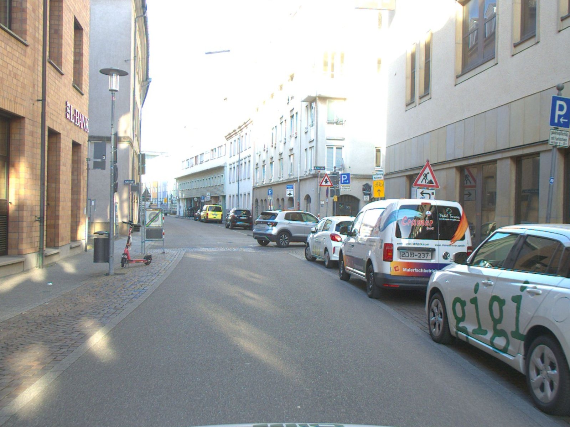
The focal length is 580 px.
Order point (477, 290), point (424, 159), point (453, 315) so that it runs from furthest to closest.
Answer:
point (424, 159), point (453, 315), point (477, 290)

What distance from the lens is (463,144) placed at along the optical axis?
1557cm

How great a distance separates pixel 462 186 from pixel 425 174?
1075mm

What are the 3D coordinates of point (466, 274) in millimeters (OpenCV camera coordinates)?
(2061, 654, 6578)

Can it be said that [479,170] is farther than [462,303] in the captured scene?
Yes

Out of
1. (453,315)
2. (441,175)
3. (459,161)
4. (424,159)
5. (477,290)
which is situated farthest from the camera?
(424,159)

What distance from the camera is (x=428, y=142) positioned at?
1810cm

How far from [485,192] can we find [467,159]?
117 cm

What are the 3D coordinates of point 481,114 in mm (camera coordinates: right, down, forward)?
(4906, -2347, 14474)

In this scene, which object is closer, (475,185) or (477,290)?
(477,290)

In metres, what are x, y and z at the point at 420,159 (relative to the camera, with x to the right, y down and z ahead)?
(4.40, -1.67, 18.83)

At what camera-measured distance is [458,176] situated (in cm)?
1610

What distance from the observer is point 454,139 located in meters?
16.1

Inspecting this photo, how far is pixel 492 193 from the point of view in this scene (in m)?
16.6

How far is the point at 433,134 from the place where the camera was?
1767 cm

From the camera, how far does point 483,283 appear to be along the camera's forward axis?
19.9 ft

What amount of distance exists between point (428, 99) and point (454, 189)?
10.8ft

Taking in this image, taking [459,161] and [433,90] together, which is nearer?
[459,161]

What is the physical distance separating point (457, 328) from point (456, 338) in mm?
254

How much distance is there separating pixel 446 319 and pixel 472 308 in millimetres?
760

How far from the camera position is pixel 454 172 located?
16152mm

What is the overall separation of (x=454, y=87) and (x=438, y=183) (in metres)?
2.64

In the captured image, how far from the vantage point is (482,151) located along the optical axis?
14387mm
